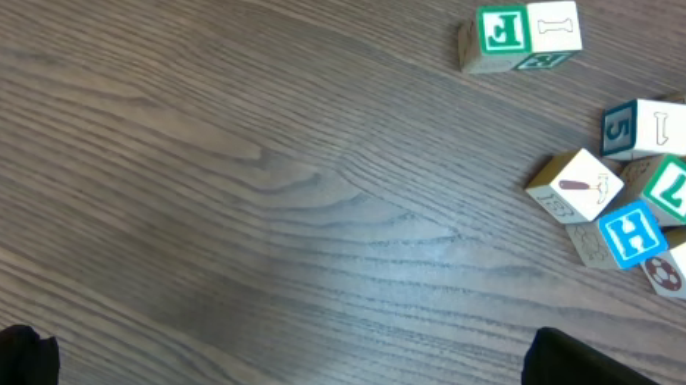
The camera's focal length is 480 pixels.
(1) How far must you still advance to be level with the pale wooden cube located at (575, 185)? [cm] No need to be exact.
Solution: 17 cm
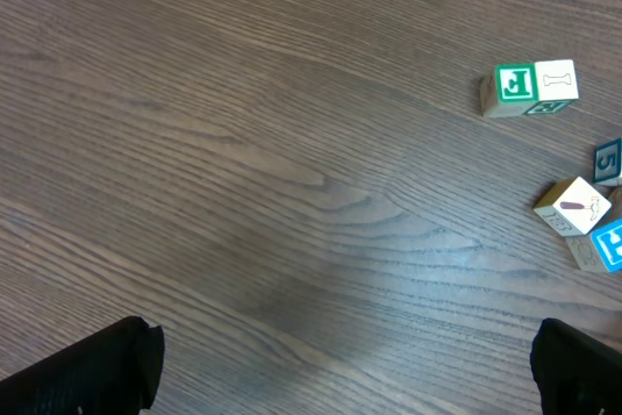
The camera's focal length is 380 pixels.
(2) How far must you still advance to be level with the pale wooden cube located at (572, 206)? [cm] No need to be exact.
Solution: 17 cm
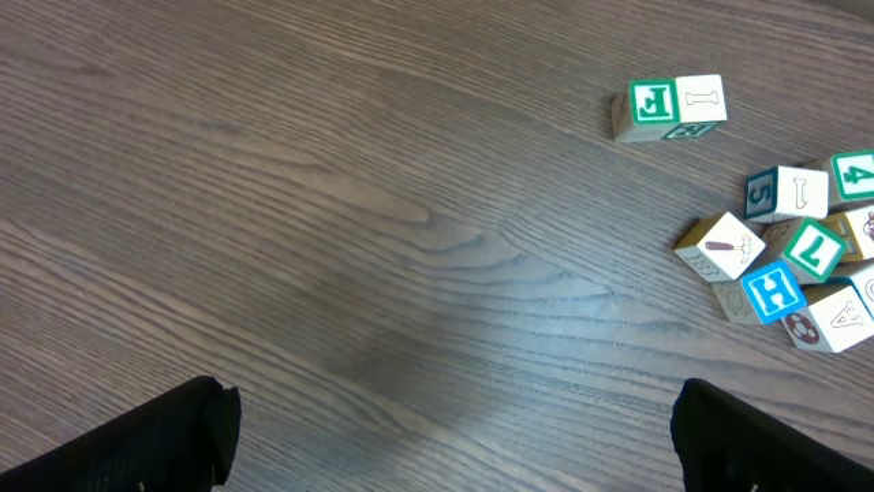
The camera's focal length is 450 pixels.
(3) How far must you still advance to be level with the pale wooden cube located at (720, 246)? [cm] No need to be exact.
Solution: 17 cm
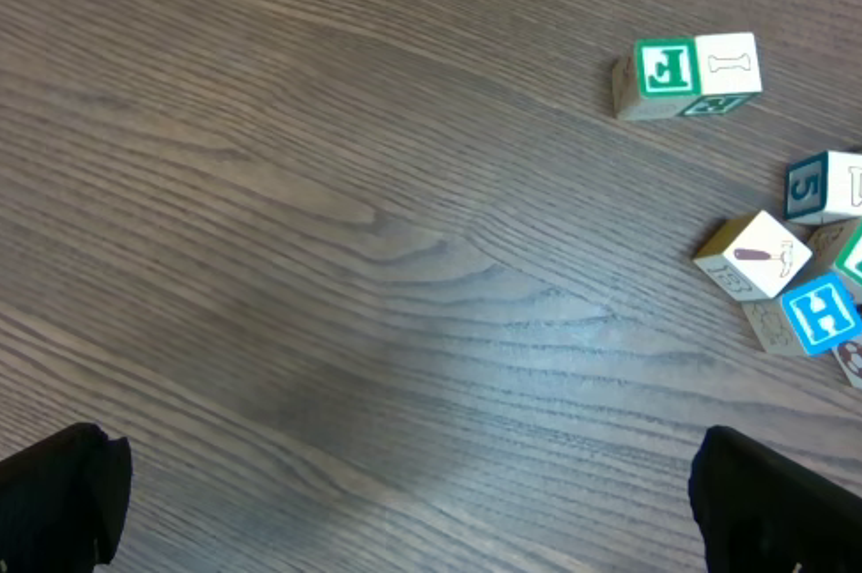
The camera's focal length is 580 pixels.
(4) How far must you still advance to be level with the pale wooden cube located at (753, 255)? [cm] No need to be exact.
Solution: 17 cm
